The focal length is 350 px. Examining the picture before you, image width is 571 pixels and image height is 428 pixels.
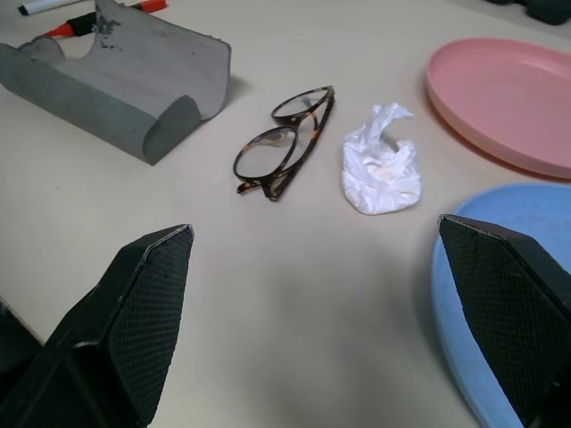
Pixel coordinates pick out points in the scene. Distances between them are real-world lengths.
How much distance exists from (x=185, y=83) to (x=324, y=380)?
26.0 centimetres

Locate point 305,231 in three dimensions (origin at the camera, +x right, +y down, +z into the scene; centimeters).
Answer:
(1.5, 1.2, 22.3)

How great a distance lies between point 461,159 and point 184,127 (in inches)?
8.56

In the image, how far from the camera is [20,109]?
0.279 metres

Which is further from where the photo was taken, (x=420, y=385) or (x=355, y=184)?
(x=355, y=184)

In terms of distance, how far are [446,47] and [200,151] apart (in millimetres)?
274

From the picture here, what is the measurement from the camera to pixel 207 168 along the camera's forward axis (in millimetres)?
253

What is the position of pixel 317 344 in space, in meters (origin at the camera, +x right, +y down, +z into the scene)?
(0.018, 0.067, 0.178)

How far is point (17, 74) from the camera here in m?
0.262

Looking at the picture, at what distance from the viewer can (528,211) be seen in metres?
0.226

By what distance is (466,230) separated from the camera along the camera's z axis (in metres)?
0.088

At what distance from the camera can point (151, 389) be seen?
0.228 ft

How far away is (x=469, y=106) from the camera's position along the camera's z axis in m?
0.321

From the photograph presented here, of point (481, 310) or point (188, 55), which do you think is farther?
point (188, 55)

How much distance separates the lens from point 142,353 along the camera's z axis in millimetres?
66

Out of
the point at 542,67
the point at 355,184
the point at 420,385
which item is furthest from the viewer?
the point at 542,67

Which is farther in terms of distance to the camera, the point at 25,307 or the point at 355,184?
the point at 355,184

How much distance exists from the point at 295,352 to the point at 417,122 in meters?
0.226

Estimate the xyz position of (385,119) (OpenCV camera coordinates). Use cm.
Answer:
(7.0, -6.3, 23.7)

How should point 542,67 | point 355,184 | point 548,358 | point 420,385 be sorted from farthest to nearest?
point 542,67 > point 355,184 > point 420,385 > point 548,358

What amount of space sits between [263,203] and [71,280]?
12.0cm

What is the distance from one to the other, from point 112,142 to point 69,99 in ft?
0.156

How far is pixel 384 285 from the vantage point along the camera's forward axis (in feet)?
0.661
